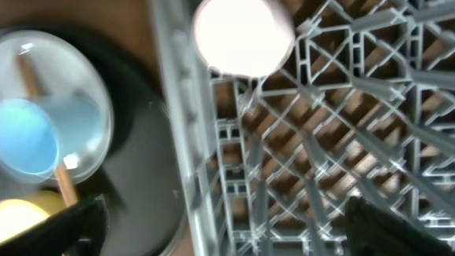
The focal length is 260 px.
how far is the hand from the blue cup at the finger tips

0.228 m

